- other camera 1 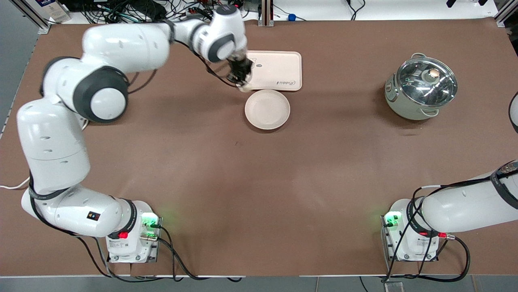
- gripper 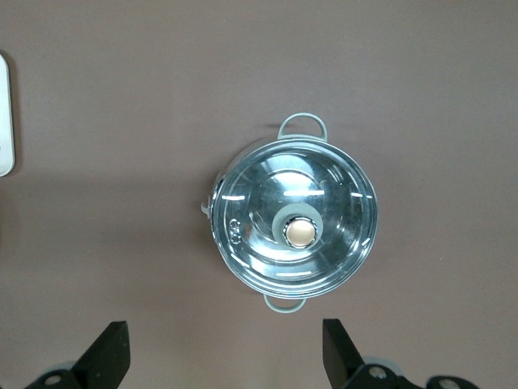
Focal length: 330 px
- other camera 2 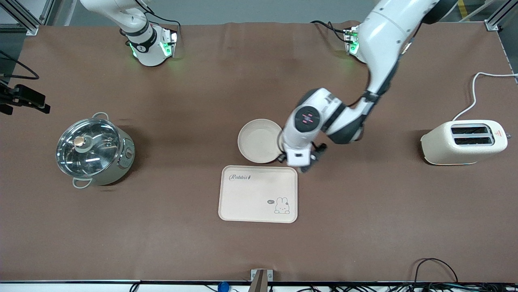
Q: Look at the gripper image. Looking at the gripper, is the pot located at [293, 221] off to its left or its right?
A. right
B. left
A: A
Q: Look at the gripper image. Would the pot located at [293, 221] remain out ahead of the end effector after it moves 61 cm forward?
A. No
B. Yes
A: A
